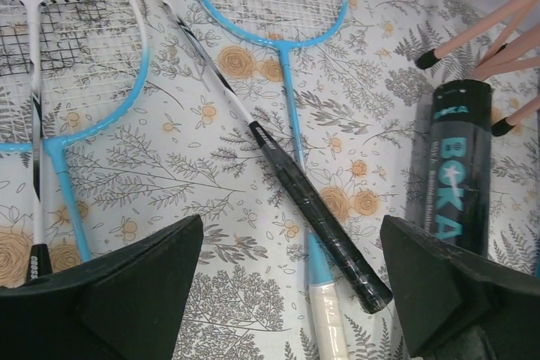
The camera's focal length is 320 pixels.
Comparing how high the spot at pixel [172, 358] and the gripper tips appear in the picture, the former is lower.
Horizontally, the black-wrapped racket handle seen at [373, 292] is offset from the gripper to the right.
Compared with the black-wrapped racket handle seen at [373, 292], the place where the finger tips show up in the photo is higher.
